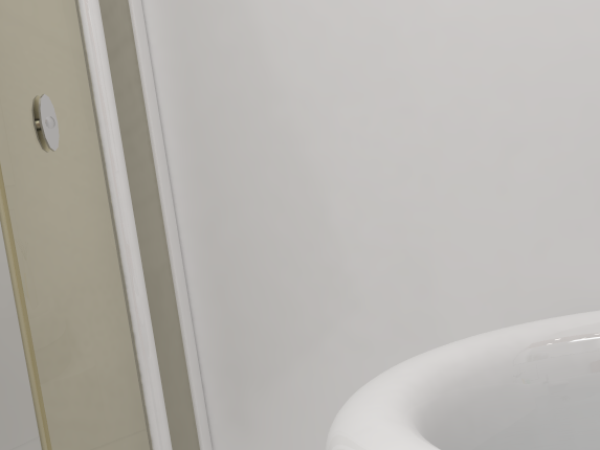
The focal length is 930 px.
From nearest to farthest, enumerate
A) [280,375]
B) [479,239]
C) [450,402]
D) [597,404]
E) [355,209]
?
[450,402]
[597,404]
[479,239]
[355,209]
[280,375]

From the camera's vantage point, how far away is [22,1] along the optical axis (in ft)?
5.88

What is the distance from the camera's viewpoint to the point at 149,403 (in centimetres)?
197

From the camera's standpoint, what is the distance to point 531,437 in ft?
4.90

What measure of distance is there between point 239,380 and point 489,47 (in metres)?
0.94

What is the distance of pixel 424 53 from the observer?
1.85 m

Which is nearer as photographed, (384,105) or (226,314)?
(384,105)

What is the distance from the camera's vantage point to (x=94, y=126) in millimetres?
1922

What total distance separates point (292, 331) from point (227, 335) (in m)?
0.18

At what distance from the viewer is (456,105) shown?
1837mm

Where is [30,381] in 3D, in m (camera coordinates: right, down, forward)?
(-0.51, 0.30, 1.76)

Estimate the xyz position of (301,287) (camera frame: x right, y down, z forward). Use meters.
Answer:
(0.00, 0.14, 2.06)

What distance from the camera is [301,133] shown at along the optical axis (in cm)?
201

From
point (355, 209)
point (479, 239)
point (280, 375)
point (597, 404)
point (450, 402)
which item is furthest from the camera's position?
point (280, 375)

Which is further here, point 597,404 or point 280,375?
point 280,375

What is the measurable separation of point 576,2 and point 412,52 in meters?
0.33

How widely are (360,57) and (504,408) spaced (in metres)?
0.80

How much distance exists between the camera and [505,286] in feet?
6.02

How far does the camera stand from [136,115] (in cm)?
207

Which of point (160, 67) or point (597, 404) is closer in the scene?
point (597, 404)

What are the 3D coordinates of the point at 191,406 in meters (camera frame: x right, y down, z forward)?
(-0.25, 0.42, 2.15)

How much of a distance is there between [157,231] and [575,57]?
965mm

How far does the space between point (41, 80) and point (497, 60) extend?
878mm
